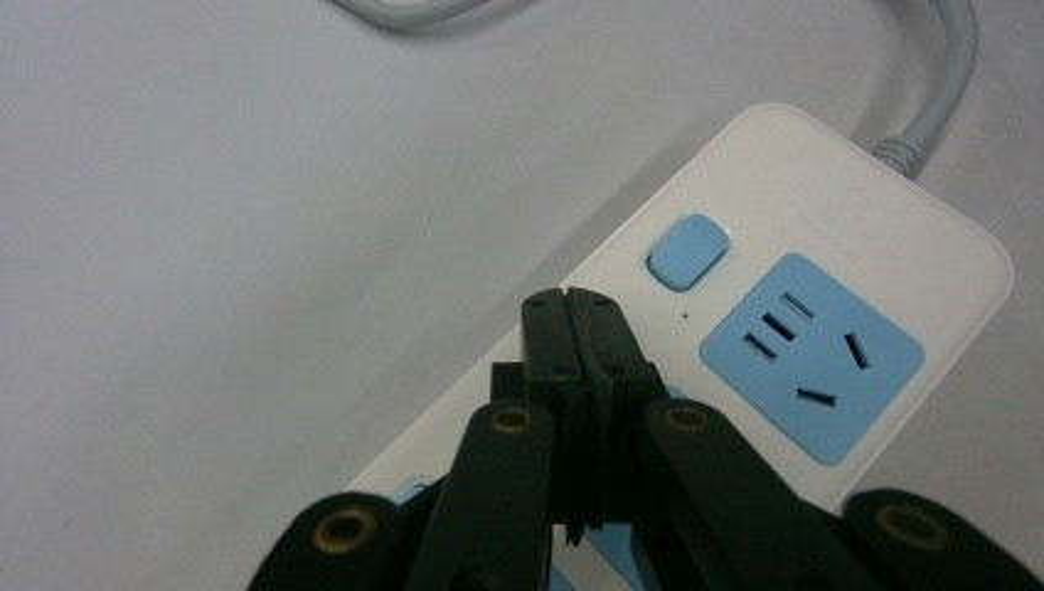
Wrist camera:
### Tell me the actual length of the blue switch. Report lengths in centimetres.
Best guess, 1.9 centimeters.

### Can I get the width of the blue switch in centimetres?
1.3 centimeters

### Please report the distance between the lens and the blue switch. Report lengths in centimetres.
It's about 12.1 centimeters away.

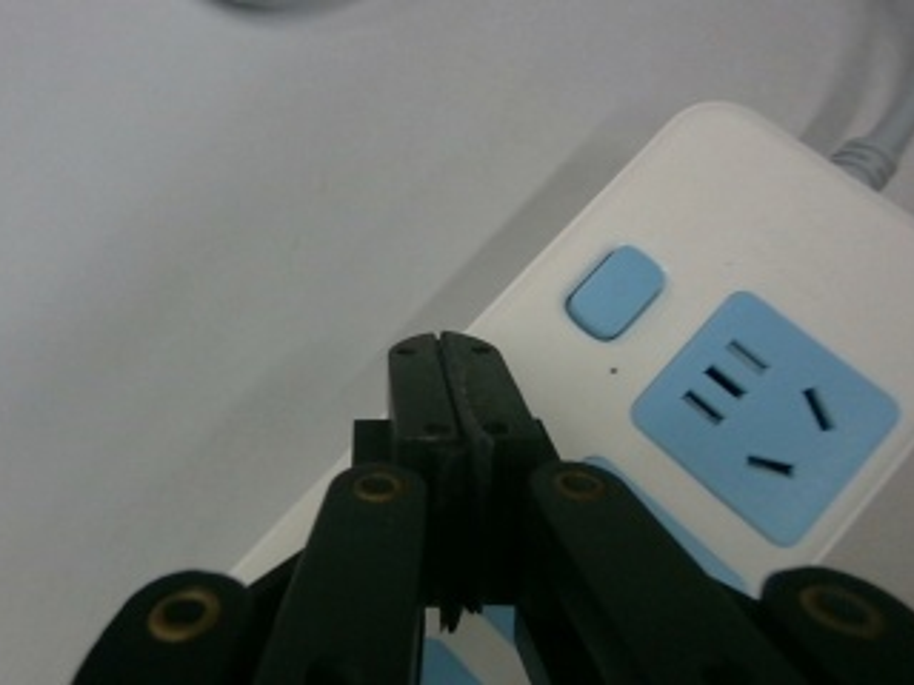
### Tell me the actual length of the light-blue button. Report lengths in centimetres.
Best guess, 1.9 centimeters.

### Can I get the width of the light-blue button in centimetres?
1.2 centimeters

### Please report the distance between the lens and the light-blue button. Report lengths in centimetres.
It's about 11.7 centimeters away.

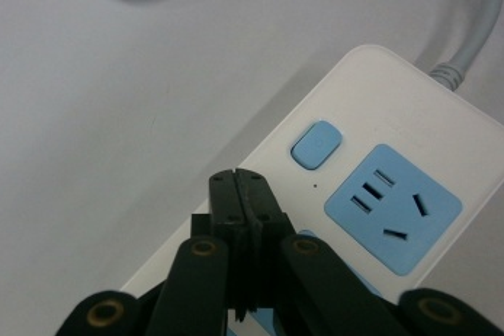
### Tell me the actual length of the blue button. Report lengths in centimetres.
Best guess, 1.9 centimeters.

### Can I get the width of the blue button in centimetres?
1.2 centimeters

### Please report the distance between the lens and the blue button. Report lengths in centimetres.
It's about 11.5 centimeters away.

